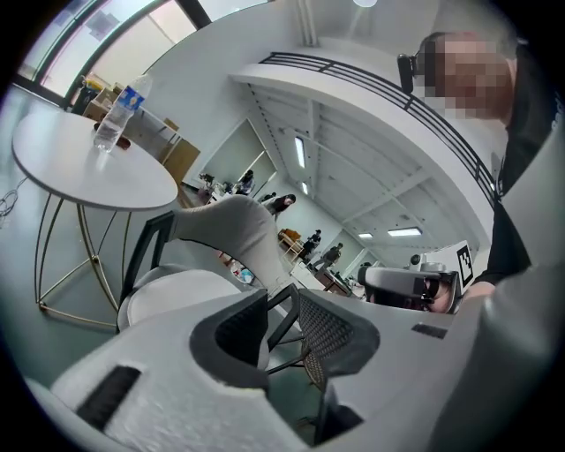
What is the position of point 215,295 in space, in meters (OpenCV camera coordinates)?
(-0.230, 0.242, 0.401)

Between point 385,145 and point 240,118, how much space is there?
341.7cm

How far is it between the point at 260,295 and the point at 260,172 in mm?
5105

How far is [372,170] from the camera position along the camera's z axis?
2244mm

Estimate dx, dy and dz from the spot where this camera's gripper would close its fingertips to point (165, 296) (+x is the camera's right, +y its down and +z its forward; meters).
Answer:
(-0.311, 0.131, 0.145)

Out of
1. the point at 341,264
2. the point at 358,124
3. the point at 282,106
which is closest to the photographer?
the point at 358,124

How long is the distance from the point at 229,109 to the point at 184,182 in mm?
2174

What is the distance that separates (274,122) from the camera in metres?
3.23

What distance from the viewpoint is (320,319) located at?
0.08 meters

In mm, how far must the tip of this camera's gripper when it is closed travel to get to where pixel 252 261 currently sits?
501

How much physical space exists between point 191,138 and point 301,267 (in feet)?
11.23

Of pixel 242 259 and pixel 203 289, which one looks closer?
pixel 203 289

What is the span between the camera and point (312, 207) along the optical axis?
475.5cm

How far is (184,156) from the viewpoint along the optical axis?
8.117 ft

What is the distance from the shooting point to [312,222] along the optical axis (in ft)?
15.31

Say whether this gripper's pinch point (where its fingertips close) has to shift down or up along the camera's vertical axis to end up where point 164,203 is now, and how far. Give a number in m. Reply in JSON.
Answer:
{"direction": "up", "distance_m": 0.103}

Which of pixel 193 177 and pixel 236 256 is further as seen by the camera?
pixel 193 177

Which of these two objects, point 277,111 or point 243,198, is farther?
point 277,111

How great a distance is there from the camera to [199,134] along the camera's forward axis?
2432 mm

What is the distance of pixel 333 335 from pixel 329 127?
2.90 meters

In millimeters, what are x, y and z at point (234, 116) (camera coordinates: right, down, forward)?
(-1226, -2780, 2724)

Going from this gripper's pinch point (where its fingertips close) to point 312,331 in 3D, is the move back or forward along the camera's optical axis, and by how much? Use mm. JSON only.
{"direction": "back", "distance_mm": 26}

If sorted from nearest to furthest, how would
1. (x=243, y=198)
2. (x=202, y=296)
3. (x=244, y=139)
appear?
1. (x=202, y=296)
2. (x=243, y=198)
3. (x=244, y=139)

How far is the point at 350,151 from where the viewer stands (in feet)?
7.47

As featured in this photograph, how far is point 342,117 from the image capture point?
1688mm

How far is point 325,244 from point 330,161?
271.3 centimetres

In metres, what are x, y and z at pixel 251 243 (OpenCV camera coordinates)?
(-0.141, 0.081, 0.584)
